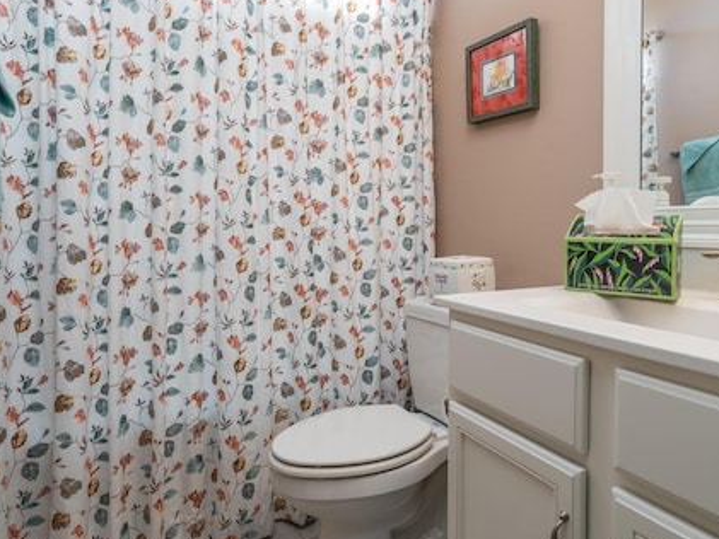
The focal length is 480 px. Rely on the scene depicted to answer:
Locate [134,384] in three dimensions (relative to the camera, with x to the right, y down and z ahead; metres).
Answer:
(-0.66, 0.34, 1.54)

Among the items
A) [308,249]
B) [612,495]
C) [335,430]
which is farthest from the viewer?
[308,249]

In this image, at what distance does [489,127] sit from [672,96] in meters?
0.63

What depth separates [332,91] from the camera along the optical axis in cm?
170

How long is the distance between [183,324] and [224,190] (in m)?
0.44

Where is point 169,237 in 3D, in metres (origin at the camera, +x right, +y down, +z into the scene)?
(-0.58, -0.10, 1.54)

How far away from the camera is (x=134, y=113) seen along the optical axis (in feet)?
4.82

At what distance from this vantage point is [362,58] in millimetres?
1736

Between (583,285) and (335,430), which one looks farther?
(335,430)

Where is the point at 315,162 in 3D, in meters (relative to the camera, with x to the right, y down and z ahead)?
(-0.15, -0.38, 1.70)

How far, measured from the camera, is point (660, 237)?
89cm

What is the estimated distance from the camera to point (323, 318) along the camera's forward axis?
1.76 meters

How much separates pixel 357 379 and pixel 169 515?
707 millimetres

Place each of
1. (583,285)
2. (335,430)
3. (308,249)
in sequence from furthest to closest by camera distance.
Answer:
1. (308,249)
2. (335,430)
3. (583,285)

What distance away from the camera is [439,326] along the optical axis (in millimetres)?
1521

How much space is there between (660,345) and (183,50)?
1519mm

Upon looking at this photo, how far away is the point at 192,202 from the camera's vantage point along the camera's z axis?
61.3 inches

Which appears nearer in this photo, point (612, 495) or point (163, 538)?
point (612, 495)

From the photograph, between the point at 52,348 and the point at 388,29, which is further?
the point at 388,29

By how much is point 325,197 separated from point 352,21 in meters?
0.66

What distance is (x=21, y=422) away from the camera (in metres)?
1.45

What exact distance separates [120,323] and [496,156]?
1.28 m

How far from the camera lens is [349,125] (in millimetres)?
1743
